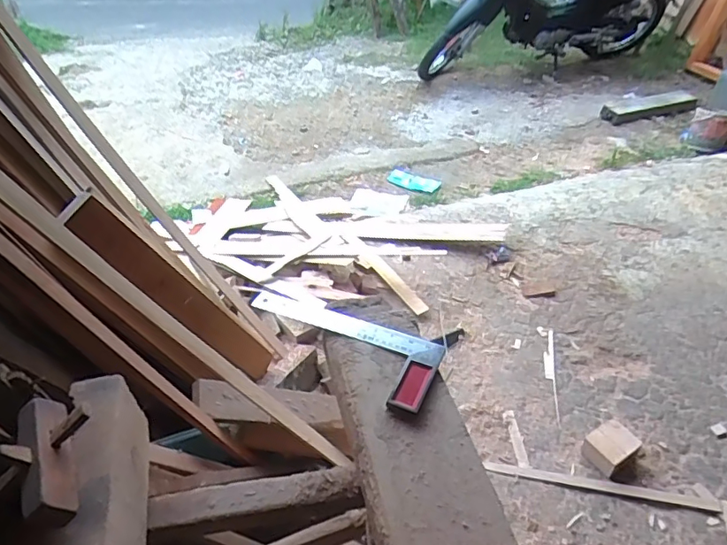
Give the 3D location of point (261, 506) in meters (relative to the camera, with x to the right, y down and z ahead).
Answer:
(-0.133, 0.305, 0.701)

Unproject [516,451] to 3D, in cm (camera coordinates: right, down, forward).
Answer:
(39.7, 46.5, 139.8)

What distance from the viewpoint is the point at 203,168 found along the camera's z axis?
251.2cm

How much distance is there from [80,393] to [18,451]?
116 millimetres

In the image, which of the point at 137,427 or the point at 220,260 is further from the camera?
the point at 220,260

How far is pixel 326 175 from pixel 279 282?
91.5cm

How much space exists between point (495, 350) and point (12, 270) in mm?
1320

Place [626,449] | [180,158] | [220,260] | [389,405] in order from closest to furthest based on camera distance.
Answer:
[389,405] < [626,449] < [220,260] < [180,158]

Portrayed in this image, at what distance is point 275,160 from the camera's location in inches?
102.25

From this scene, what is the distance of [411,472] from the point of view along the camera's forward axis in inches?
24.29

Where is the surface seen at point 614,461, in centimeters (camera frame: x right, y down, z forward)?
(61.9, 46.6, 132.8)

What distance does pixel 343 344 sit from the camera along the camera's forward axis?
752 mm

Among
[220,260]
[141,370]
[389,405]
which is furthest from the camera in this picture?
[220,260]

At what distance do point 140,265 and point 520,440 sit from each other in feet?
3.392

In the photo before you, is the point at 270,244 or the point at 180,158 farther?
the point at 180,158

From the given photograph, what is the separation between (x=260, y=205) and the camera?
2262mm

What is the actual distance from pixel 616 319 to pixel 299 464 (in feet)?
3.722

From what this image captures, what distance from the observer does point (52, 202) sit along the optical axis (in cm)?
97.1

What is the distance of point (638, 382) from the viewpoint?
61.53 inches

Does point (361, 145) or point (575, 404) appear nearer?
point (575, 404)

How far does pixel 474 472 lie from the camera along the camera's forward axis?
61.6cm

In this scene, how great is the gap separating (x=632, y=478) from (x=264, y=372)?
37.92 inches

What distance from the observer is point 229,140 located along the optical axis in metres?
2.773
